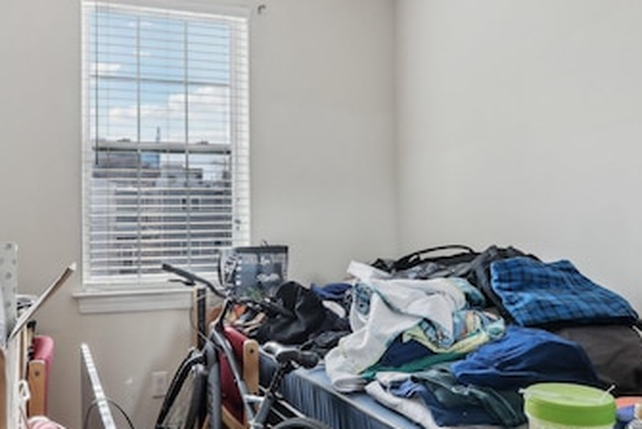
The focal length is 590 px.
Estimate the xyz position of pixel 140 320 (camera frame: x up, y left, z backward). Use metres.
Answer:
(-0.55, 0.94, -2.95)

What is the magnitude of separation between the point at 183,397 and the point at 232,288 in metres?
0.57

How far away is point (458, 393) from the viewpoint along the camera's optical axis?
4.85ft

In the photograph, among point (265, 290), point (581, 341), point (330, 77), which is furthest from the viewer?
point (330, 77)

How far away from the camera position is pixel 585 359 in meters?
1.54

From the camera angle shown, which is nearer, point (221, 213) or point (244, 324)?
point (244, 324)

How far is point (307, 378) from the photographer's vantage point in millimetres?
2009

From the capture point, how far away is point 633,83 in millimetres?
2298

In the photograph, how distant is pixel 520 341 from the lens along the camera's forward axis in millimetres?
1576

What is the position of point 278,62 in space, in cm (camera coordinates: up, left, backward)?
(87, 25, -334)

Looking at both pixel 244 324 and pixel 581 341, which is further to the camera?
pixel 244 324

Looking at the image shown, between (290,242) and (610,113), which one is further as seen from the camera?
(290,242)

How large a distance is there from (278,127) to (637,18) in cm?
176

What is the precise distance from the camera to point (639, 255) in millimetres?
2278

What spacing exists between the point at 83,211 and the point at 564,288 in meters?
2.20

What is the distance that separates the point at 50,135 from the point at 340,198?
1.63m

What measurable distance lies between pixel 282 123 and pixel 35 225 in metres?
1.43

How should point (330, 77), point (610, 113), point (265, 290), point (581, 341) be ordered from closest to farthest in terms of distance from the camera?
point (581, 341) < point (610, 113) < point (265, 290) < point (330, 77)

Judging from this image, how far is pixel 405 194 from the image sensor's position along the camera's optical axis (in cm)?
359

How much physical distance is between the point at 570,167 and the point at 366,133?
1318 millimetres

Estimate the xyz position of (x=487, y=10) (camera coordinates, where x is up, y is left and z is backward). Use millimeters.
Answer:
(1002, -806, -2977)

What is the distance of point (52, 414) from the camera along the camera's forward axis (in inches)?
108

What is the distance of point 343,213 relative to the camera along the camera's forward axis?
350 cm
